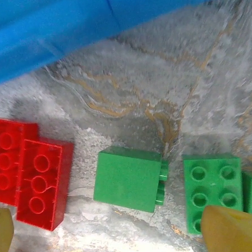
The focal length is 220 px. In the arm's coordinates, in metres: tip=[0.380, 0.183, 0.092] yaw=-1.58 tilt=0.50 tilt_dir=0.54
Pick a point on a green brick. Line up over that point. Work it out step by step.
Green brick: pixel (128, 178)
Spot straight below the gripper: (126, 191)
Gap right in the image ≈ 0.001 m
Gap up in the image ≈ 0.008 m
Image right, in the arm's axes = (cos(yaw), sin(yaw)) = (cos(-1.58), sin(-1.58)) = (-0.009, -1.000)
Image up, in the arm's axes = (-sin(yaw), cos(yaw)) = (1.000, -0.009)
Move = gap right × image right + gap up × image up = 0.001 × (-0.009, -1.000) + 0.008 × (1.000, -0.009) = (0.008, -0.001) m
New position = tip + move = (0.380, 0.183) + (0.008, -0.001) = (0.388, 0.182) m
Distance to move = √(0.008² + (-0.001)²) = 0.008 m
Lined up before moving (within 0.02 m)? 0.008 < 0.02, so yes
